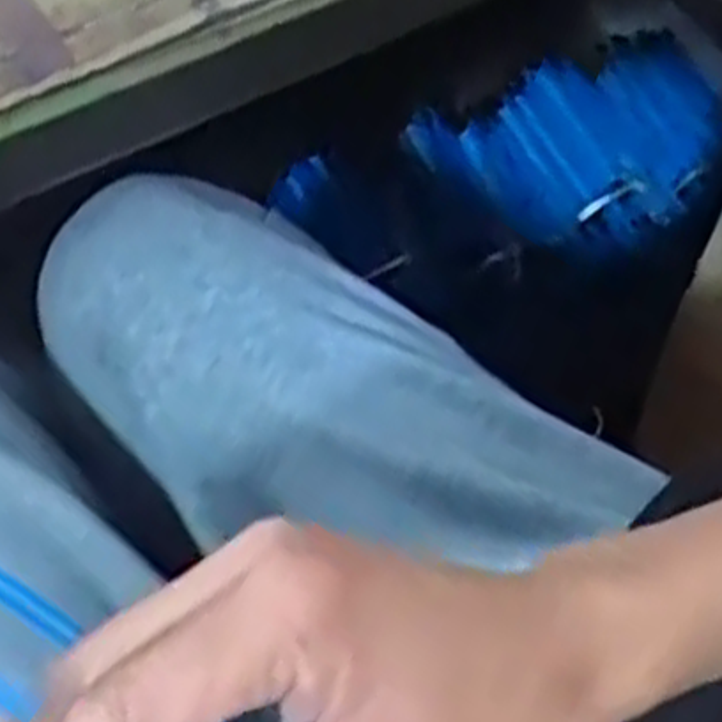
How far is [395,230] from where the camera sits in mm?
1197

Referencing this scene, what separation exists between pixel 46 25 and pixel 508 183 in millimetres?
769

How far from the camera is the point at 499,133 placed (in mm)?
1181

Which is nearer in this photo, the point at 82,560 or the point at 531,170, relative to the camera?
the point at 82,560

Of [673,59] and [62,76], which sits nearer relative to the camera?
[62,76]

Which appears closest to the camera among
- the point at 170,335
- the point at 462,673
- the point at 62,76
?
the point at 462,673

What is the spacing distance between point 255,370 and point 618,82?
2.601ft

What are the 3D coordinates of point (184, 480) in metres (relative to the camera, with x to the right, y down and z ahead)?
(-0.069, 0.047, 0.501)

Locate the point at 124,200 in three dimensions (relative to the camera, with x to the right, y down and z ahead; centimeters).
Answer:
(-9.5, -6.4, 50.7)

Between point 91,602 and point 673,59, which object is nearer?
point 91,602

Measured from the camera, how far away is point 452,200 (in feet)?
3.905

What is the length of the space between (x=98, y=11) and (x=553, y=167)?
76.6 cm

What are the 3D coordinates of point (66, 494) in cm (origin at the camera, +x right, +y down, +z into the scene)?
(-10.5, 4.7, 45.7)

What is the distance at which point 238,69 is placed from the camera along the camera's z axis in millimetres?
483

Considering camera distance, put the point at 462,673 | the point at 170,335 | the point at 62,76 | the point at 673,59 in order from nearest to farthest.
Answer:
1. the point at 462,673
2. the point at 62,76
3. the point at 170,335
4. the point at 673,59

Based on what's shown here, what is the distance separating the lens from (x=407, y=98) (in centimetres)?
116.8

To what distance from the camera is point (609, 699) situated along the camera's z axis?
0.297 m

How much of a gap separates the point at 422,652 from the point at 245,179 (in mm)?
921

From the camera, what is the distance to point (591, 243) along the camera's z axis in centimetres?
115.8

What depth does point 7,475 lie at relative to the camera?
45.3 centimetres

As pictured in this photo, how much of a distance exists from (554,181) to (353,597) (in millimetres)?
946

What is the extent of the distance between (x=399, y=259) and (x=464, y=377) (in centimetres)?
65.6

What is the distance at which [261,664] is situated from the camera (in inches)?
10.12
